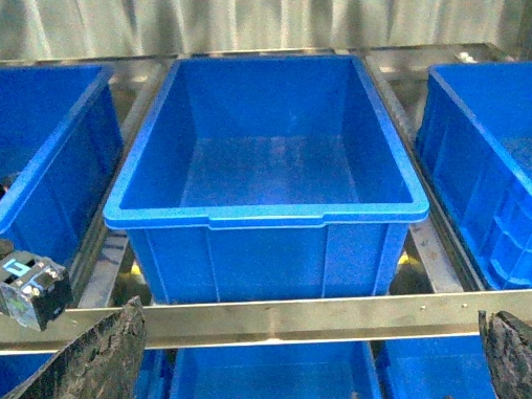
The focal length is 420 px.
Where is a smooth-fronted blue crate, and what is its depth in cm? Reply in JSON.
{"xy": [268, 184], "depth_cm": 76.2}
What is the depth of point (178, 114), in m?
0.743
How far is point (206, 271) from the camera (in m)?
0.506
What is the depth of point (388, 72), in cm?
122.7
